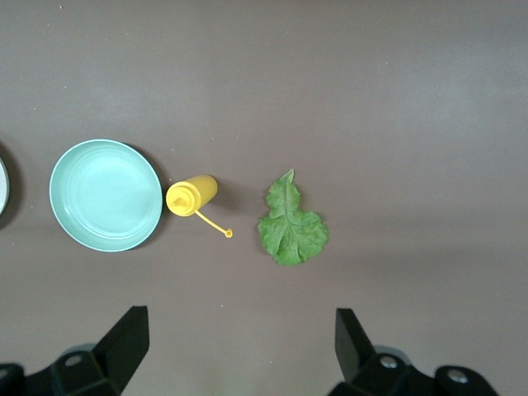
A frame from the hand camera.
With the camera's leftward direction counted as positive, is the sideways correction the gripper needs to line up with the yellow squeeze bottle at pixel [190, 194] positive or negative? positive
In the horizontal range covered by the yellow squeeze bottle at pixel [190, 194] and the green lettuce leaf at pixel [294, 234], is the green lettuce leaf at pixel [294, 234] at the left or right end? right
